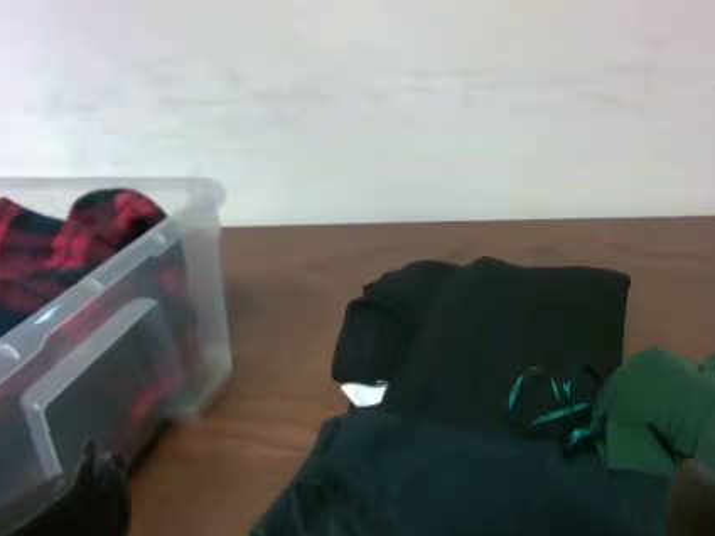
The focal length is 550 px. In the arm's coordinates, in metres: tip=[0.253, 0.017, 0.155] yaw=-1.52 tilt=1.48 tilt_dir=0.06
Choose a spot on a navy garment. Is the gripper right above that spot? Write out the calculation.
Navy garment: pixel (503, 491)
Spot straight below the gripper: below the image
Error right in the image ~ 0.034 m
Error up in the image ~ 0.107 m
Image right, in the arm's axes = (cos(yaw), sin(yaw)) = (cos(-1.52), sin(-1.52)) = (0.051, -0.999)
Image up, in the arm's axes = (-sin(yaw), cos(yaw)) = (0.999, 0.051)
Move = error right * image right + error up * image up = 0.034 * (0.051, -0.999) + 0.107 * (0.999, 0.051) = (0.109, -0.029) m
Target = tip + move = (0.253, 0.017) + (0.109, -0.029) = (0.362, -0.012) m
Length of the move = sqrt(0.109**2 + (-0.029)**2) = 0.113 m
Lined up (within 0.02 m)? 0.113 >= 0.02, so no
